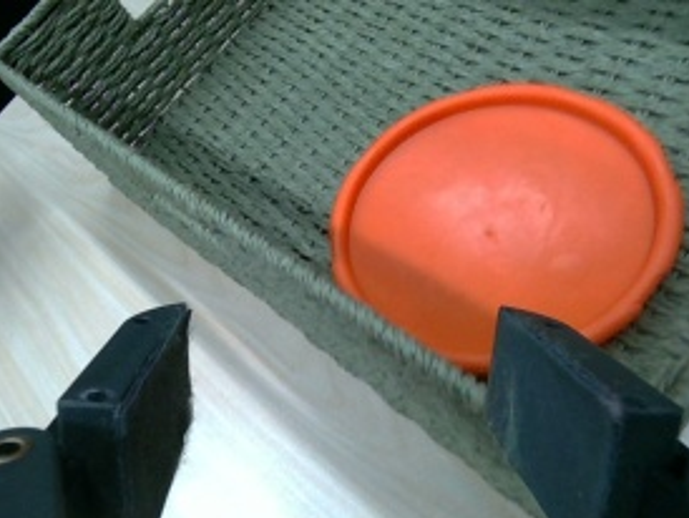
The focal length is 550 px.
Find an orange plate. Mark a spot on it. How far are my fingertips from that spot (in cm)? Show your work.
Where the fingertips would meet: pixel (329, 333), depth: about 11.2 cm
Orange plate: pixel (511, 202), depth: about 24.9 cm
Ahead = object depth - fingertip depth = 24.9 - 11.2 = 13.7 cm
Right of the fingertips: about 9.4 cm
Down from the fingertips: about -5.2 cm
Straight-line distance = sqrt(ahead^2 + right^2 + down^2) = sqrt(13.7^2 + 9.4^2 + (-5.2)^2) = 17.4 cm
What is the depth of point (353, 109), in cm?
34.1
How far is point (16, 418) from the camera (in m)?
0.36
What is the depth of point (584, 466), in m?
0.07
